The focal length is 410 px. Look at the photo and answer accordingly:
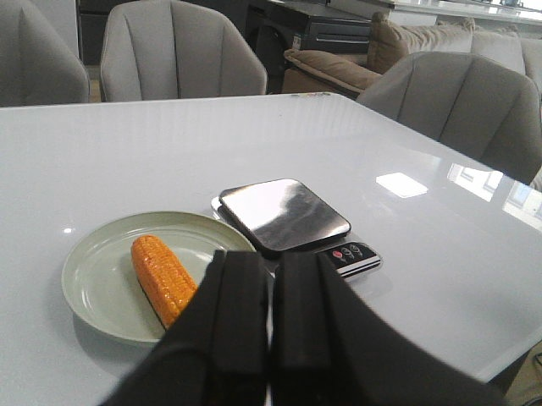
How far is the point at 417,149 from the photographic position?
91.4 cm

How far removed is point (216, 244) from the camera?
0.50 meters

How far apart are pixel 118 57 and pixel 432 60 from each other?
828 millimetres

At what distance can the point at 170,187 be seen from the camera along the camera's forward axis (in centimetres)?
61.8

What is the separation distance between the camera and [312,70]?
189.6 cm

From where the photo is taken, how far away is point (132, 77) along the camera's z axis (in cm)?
112.2

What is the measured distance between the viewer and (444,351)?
42.9 cm

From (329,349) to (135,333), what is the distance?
1.121 ft

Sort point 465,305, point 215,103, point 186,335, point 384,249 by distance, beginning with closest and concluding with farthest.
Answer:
point 186,335 < point 465,305 < point 384,249 < point 215,103

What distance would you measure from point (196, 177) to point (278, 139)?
0.787 ft

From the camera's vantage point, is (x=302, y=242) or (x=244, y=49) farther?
(x=244, y=49)

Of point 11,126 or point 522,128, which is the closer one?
point 11,126

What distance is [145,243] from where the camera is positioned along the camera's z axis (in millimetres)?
431

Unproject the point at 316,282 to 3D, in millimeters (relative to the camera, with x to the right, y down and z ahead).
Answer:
(11, 24, 99)

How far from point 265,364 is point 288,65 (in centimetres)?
210.9

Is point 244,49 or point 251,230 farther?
point 244,49

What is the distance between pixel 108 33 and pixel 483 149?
1013mm

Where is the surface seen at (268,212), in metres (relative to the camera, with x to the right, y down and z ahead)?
(-0.005, 0.037, 0.532)

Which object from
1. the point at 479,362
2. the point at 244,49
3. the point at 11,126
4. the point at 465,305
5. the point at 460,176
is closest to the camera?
the point at 479,362

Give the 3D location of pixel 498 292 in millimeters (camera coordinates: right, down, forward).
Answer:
(285, 136, 526)

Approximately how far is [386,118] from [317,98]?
194 millimetres

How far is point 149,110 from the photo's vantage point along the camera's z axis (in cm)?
86.7

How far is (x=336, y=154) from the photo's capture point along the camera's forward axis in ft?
2.70
